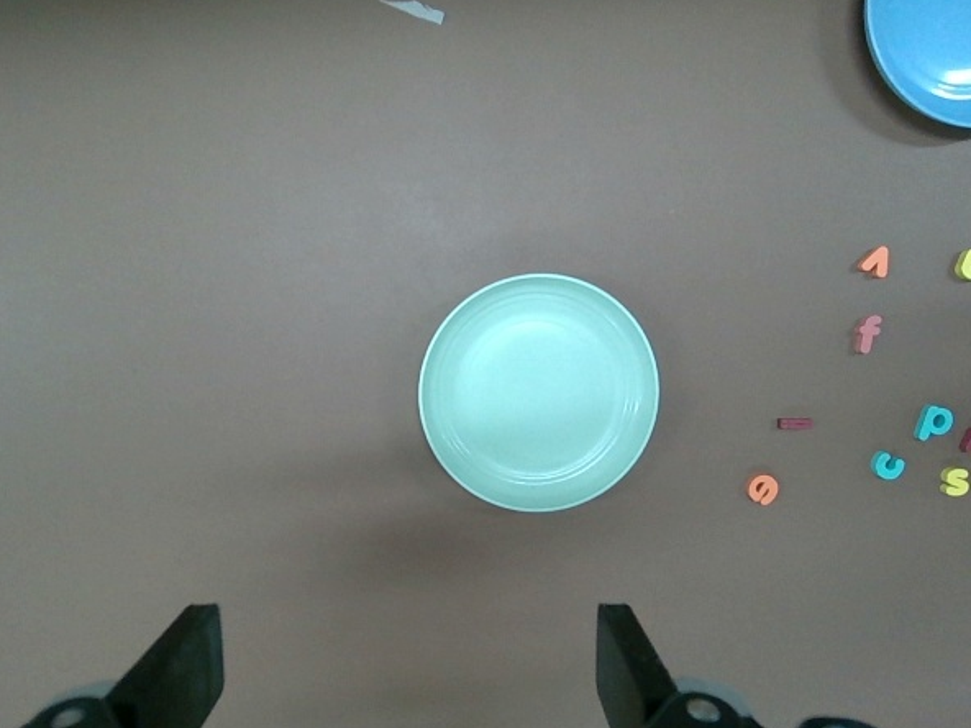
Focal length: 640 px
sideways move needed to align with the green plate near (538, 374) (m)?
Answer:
0.084 metres to the right
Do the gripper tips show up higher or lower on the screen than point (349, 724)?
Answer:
Higher
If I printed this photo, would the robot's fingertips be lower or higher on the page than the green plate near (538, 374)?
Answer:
Lower
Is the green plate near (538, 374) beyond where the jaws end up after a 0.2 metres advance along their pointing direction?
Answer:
Yes
